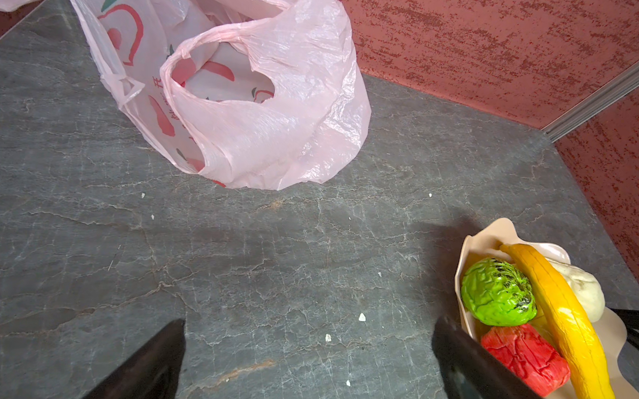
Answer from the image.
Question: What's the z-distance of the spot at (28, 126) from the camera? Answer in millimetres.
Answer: Around 274 millimetres

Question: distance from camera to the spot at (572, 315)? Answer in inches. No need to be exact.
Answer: Around 10 inches

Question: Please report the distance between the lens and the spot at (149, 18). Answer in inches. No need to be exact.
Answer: Around 11 inches

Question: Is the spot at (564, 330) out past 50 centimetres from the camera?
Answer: No

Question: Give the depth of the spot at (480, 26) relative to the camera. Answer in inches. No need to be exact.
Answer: Around 20 inches

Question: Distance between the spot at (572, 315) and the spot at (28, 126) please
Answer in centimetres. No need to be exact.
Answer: Around 61 centimetres

